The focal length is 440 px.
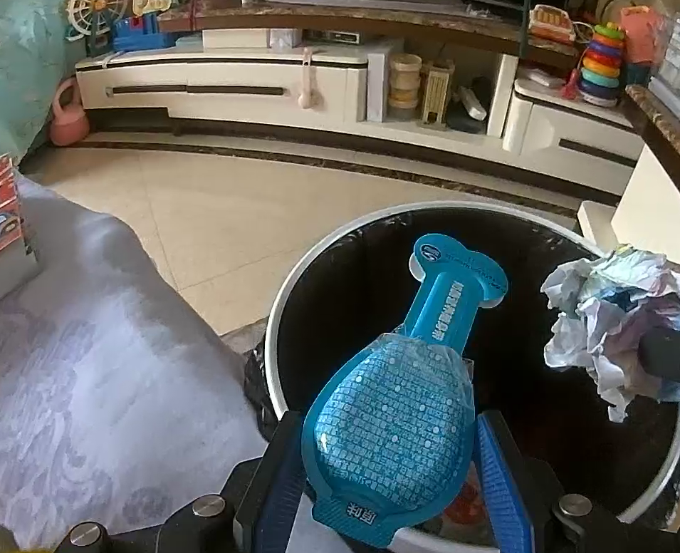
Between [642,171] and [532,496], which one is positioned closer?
[532,496]

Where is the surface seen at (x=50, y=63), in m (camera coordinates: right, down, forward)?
(-1.088, -0.802, 1.237)

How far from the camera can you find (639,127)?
0.691 meters

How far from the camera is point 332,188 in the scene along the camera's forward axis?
46.93 inches

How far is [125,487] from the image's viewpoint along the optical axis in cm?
15.4

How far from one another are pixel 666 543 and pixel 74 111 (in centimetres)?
187.4

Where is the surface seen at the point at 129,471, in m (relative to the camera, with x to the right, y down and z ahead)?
(-0.091, 0.079, 0.159)

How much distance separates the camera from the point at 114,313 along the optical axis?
0.735 ft

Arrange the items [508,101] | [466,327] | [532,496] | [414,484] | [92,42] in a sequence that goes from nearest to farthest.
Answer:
[532,496]
[414,484]
[466,327]
[508,101]
[92,42]

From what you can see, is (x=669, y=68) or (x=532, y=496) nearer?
(x=532, y=496)

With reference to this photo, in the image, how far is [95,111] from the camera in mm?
1459

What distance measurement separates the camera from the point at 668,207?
667 mm

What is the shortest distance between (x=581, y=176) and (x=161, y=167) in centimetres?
127.4

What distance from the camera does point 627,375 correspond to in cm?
13.2

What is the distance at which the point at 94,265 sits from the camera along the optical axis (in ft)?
0.832

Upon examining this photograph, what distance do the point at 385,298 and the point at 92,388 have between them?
0.170 meters

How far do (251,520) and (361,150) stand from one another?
1.304m

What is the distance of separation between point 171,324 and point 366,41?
3.976ft

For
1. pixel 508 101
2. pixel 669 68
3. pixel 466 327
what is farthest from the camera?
pixel 508 101

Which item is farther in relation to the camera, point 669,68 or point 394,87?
point 394,87

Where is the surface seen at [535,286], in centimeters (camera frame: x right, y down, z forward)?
(12.0, 0.5, 25.5)

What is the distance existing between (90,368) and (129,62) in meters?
1.464

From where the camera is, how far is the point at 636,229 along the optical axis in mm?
804
